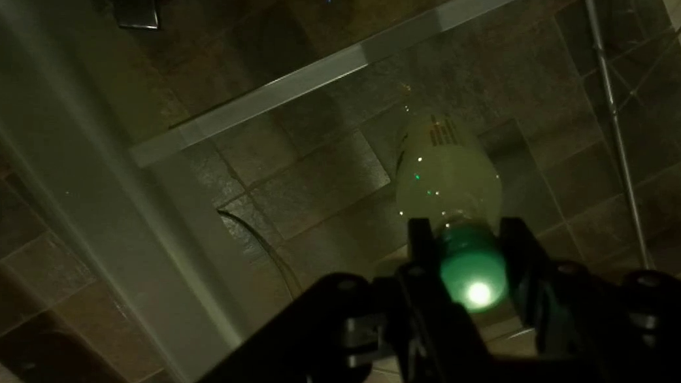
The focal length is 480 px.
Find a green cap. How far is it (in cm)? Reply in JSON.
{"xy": [472, 266], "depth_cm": 15.0}
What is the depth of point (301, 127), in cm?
106.7
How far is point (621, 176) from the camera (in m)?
1.125
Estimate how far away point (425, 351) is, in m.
0.090
